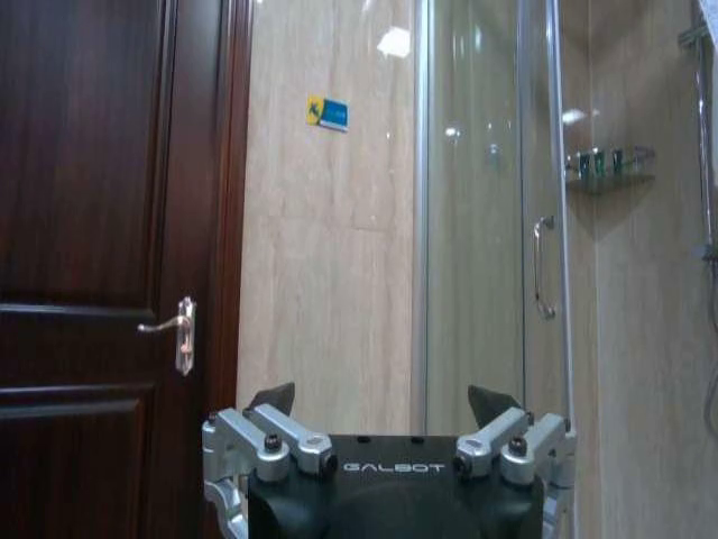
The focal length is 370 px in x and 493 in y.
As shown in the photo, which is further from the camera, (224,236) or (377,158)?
(377,158)

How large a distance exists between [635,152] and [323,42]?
116.2 cm

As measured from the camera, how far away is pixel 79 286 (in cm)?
84.0

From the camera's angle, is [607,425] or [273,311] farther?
[607,425]

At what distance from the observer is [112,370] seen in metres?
0.86

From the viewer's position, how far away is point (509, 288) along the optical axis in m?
0.80

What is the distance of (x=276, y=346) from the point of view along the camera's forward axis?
36.18 inches

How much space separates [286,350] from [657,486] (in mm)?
1247

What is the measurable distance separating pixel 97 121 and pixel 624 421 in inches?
69.36

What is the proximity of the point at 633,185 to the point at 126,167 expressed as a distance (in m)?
1.65

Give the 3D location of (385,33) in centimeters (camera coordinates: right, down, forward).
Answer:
(5.0, -54.2, 112.4)

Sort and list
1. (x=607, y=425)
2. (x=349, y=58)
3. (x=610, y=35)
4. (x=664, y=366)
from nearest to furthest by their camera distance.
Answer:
1. (x=349, y=58)
2. (x=664, y=366)
3. (x=607, y=425)
4. (x=610, y=35)

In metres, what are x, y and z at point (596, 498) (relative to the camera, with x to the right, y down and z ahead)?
(0.830, 0.630, 1.335)

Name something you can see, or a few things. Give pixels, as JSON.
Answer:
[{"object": "shower glass", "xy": [477, 226]}]

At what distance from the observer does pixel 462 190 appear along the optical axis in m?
1.01

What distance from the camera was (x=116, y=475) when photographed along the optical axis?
846 millimetres

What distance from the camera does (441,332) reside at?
3.390ft

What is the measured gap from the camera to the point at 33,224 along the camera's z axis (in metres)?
0.81
